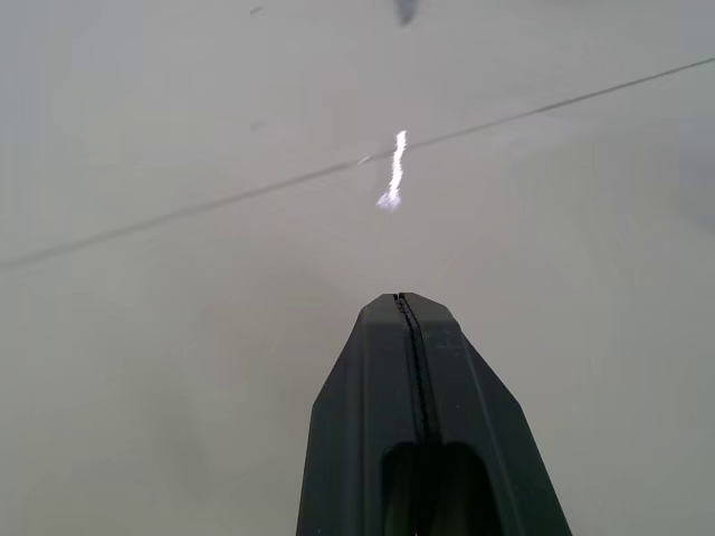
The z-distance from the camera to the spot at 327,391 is 6.8 centimeters.
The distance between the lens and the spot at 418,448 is 5.7 centimeters.
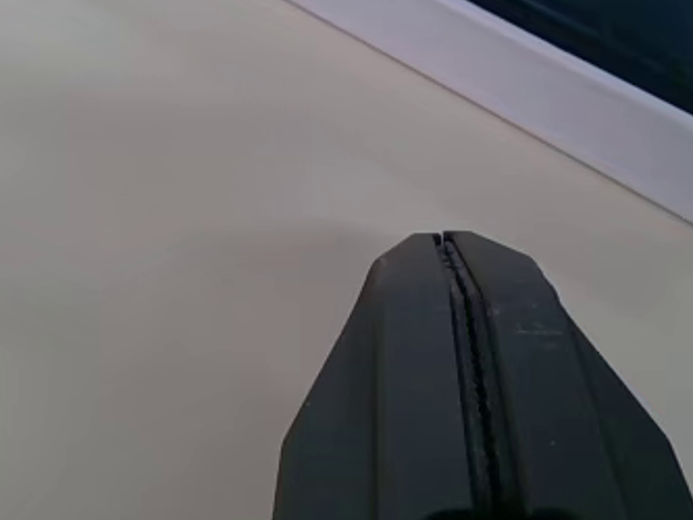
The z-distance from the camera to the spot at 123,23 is 14.4 centimeters.
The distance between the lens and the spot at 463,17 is 12.7 centimeters.
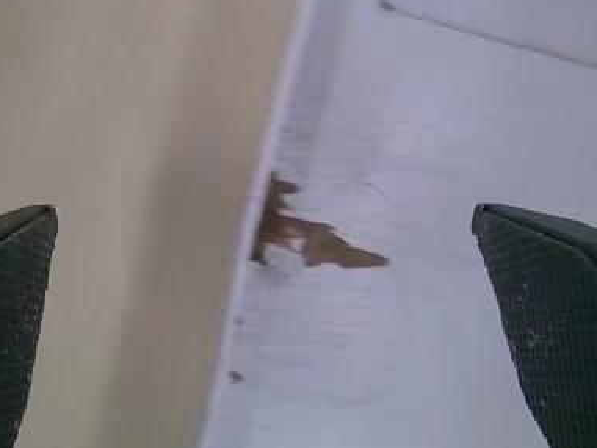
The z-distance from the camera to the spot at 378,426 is 14.9 centimeters.
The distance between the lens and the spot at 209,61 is 13.4 centimeters.
